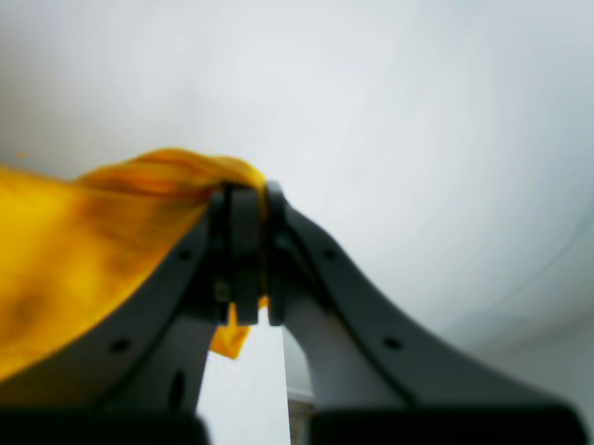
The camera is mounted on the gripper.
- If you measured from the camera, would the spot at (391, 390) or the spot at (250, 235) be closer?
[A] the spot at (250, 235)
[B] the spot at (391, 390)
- B
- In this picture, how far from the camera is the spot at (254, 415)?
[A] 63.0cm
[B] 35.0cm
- A
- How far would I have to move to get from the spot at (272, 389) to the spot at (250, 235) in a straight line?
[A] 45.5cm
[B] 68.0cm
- B
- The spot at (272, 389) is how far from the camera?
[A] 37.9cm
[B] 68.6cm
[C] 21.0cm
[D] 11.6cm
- B
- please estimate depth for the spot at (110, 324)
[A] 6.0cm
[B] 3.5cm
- A
